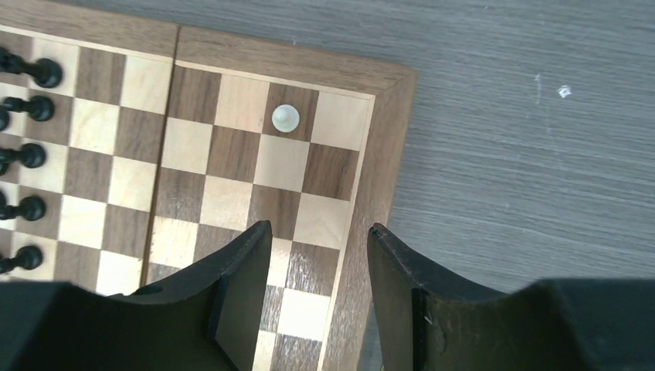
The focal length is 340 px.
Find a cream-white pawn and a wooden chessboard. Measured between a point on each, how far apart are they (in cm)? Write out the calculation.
Cream-white pawn: pixel (285, 114), depth ~ 19.2 cm
Wooden chessboard: pixel (174, 166), depth ~ 20.5 cm
Gap in the image plane ~ 7.6 cm
Depth gap = 20.5 - 19.2 = 1.3 cm
Total distance = sqrt(gap in the image plane**2 + depth gap**2) = sqrt(7.6**2 + 1.3**2) = 7.7 cm
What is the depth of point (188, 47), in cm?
19.8
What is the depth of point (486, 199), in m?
0.224
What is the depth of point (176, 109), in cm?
20.1
